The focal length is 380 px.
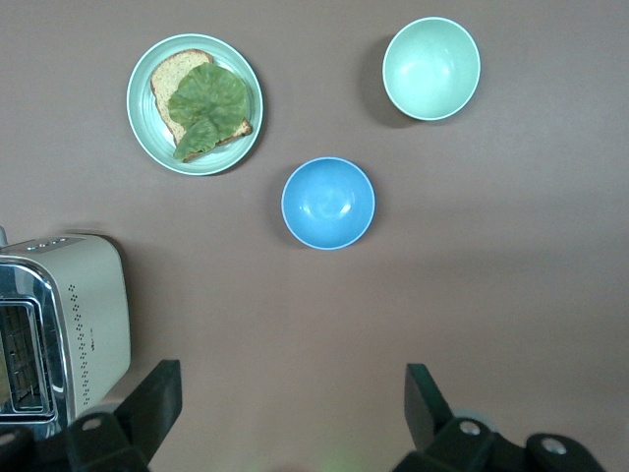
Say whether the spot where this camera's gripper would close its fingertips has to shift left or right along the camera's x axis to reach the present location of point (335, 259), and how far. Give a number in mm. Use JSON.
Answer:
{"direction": "right", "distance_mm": 40}

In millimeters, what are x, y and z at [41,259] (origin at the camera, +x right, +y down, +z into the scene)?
(-336, 23, 460)

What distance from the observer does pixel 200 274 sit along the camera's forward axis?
24.52 inches

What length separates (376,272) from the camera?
2.055 feet

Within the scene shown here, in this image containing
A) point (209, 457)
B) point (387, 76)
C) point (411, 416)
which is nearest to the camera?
point (411, 416)

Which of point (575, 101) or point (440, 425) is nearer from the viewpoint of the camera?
point (440, 425)

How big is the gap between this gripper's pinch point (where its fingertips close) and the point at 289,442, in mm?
599

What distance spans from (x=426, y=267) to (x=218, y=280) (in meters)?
0.341

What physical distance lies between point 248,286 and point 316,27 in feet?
1.352

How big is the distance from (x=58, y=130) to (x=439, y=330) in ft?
2.256

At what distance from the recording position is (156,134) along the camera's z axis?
1.866 ft

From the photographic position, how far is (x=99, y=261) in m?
0.545

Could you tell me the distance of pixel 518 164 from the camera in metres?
0.596

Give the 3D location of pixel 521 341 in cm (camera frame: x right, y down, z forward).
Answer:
(34.9, 17.4, 64.8)

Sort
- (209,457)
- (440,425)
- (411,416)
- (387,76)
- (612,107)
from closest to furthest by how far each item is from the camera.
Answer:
(440,425), (411,416), (387,76), (612,107), (209,457)

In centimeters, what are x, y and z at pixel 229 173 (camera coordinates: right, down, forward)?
(-13.8, -10.4, 59.5)

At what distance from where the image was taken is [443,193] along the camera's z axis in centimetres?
60.4

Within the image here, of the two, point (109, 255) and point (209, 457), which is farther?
point (209, 457)

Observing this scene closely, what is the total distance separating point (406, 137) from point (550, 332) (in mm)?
415

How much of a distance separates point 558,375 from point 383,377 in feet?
1.008

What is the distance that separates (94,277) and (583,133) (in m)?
0.757

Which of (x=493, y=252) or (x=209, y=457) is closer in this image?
(x=493, y=252)

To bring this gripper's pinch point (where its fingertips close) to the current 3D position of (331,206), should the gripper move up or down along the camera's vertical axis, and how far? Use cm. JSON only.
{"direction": "up", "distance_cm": 11.5}

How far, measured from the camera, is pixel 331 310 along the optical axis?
2.088ft

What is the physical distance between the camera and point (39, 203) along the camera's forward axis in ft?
1.963

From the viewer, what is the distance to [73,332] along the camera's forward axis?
1.566ft

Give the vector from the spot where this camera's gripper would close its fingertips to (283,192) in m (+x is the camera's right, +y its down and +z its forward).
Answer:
(-0.039, -0.131, 0.386)
